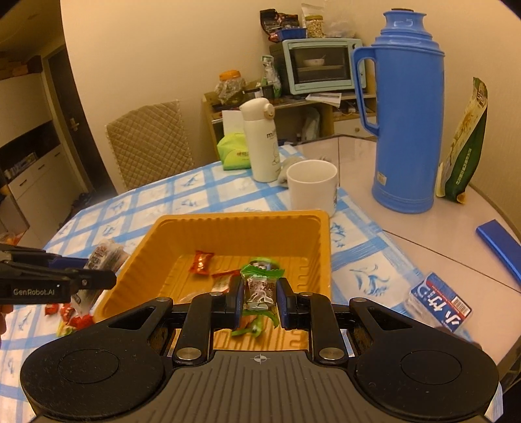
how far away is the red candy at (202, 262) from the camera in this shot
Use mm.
359

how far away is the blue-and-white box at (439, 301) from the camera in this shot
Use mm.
214

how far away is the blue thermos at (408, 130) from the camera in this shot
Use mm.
318

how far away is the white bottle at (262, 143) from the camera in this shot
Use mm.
500

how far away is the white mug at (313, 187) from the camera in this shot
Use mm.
362

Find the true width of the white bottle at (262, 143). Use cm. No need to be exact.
7

